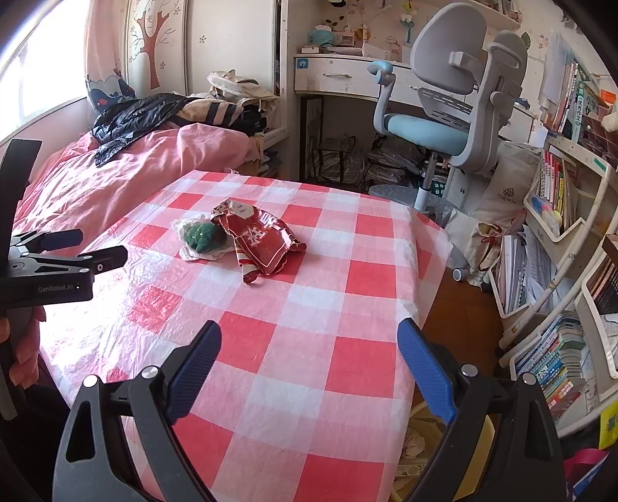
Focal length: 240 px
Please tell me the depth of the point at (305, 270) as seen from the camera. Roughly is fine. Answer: Approximately 24 cm.
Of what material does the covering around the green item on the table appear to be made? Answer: Clear plastic.
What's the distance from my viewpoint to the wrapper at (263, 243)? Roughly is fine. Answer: The camera is 25 cm from the wrapper at (263, 243).
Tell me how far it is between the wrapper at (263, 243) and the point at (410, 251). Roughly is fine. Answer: The distance is about 17 cm.
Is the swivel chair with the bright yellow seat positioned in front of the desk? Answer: The chair's seat is light blue, not yellow.
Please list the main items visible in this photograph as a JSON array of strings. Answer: ["table", "tablecloth", "wrapper", "clear plastic with a green item", "bed", "desk", "swivel chair", "shelves", "books", "window", "bin", "robot gripper"]
